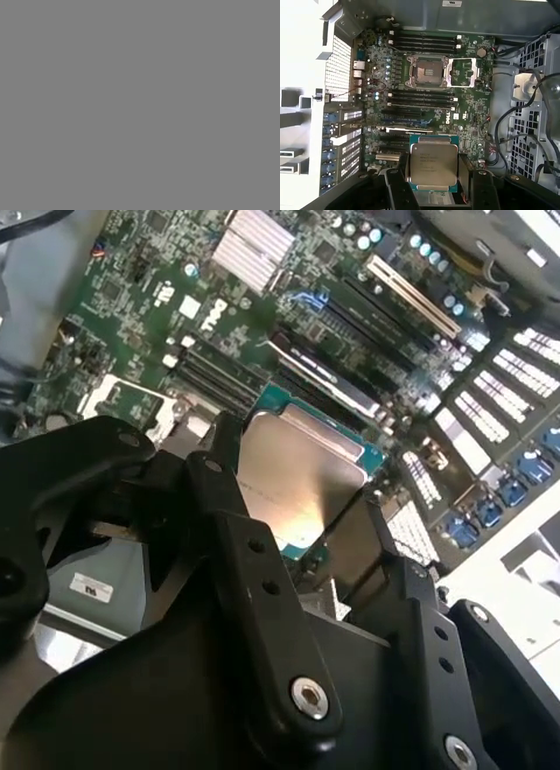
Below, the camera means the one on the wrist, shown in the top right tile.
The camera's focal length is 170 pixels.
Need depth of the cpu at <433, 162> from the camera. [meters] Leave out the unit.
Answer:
0.158
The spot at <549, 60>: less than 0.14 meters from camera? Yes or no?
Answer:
no
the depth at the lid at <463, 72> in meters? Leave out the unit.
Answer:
0.388
